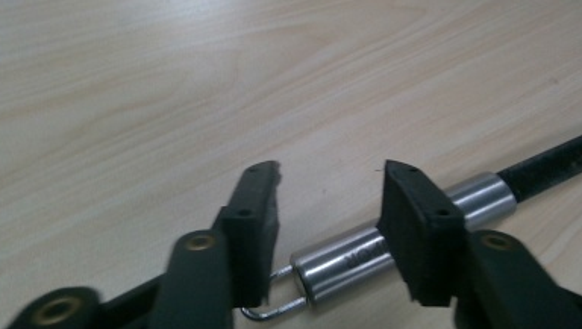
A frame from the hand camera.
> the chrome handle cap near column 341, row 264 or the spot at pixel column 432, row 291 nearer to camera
That would be the spot at pixel column 432, row 291.
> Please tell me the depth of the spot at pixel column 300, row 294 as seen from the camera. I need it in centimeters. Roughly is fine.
Maybe 13 centimeters.
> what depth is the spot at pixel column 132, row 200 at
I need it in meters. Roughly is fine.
The spot at pixel column 132, row 200 sits about 0.14 meters away.
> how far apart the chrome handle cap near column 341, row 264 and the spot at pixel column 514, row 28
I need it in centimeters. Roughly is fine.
Somewhere around 22 centimeters.
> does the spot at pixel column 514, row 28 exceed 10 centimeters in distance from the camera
yes
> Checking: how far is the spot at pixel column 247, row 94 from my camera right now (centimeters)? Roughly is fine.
Close to 17 centimeters.
